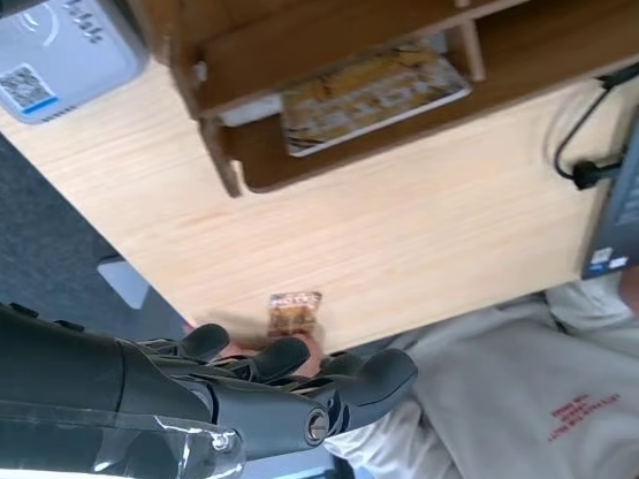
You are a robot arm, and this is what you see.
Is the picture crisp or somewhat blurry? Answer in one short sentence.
The picture is somewhat blurry, with soft detail and hard-to-read print.
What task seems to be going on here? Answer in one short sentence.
A person seems to be holding out a small packet or card near a robotic hand, perhaps to hand it over.
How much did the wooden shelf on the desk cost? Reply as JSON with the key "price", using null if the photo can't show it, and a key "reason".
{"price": null, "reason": "The photo does not show what the shelf cost."}
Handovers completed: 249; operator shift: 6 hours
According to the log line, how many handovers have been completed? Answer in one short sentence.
The log says 249 handovers have been completed.
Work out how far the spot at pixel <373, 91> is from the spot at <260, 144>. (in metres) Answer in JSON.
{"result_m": 0.060}
